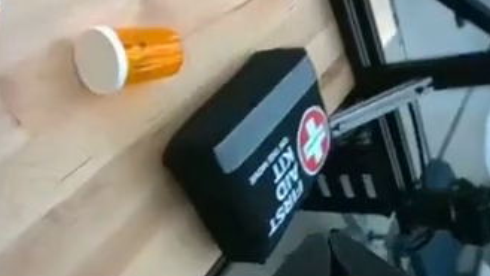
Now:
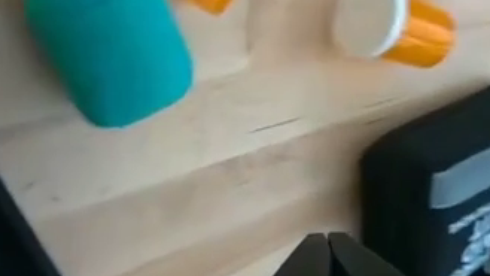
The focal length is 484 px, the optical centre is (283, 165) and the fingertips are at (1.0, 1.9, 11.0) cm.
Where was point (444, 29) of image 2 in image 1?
[169, 44]
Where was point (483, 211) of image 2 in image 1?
[273, 156]
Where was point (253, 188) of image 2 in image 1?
[85, 222]
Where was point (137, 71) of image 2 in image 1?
out of view
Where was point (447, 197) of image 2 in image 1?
[235, 160]
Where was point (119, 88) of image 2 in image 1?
out of view
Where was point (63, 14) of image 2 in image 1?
out of view
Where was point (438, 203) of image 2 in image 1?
[230, 167]
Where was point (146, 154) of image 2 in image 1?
out of view
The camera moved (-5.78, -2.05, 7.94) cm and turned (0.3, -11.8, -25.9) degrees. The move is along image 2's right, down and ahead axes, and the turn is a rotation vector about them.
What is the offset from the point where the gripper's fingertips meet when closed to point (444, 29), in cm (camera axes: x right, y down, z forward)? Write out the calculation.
Match in image 1: (169, 44)
Lens distortion: small
With the camera's turn undone = (169, 44) rotated by (-0.3, 11.8, 25.9) degrees = (330, 33)
Disparity in x = 330 - 444 = -114 px
Pixels from centre = 330 - 283 = 47 px
Depth = (focal length × move right - pixels from centre × move ahead) / disparity = (484 × (-5.78) - 47 × 7.94) / (-114) = (-2797.52 - 373.18) / (-114) = -3170.7 / (-114) = 27.8 cm
Right of the camera = (x - centre x) × depth / focal length = (444 - 283) × 27.8 / 484 = 9.2 cm
Down from the camera = (y - centre y) × depth / focal length = (29 - 165) × 27.8 / 484 = -7.8 cm
From the fingertips = (right, down, depth) - fingertips = (9.2, -7.8, 27.8) - (1.0, 1.9, 11.0) = (8.2, -9.7, 16.8) cm
Between the fingers? no
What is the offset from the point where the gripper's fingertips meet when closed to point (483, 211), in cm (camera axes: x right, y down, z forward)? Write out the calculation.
Match in image 1: (273, 156)
Lens distortion: small
With the camera's turn undone = (273, 156) rotated by (-0.3, 11.8, 25.9) degrees = (375, 177)
Disparity in x = 375 - 483 = -108 px
Pixels from centre = 375 - 283 = 92 px
Depth = (focal length × move right - pixels from centre × move ahead) / disparity = (484 × (-5.78) - 92 × 7.94) / (-108) = (-2797.52 - 730.48) / (-108) = -3528 / (-108) = 32.7 cm
Right of the camera = (x - centre x) × depth / focal length = (483 - 283) × 32.7 / 484 = 13.5 cm
Down from the camera = (y - centre y) × depth / focal length = (211 - 165) × 32.7 / 484 = 3.1 cm
From the fingertips = (right, down, depth) - fingertips = (13.5, 3.1, 32.7) - (1.0, 1.9, 11.0) = (12.5, 1.2, 21.7) cm
Between the fingers? no
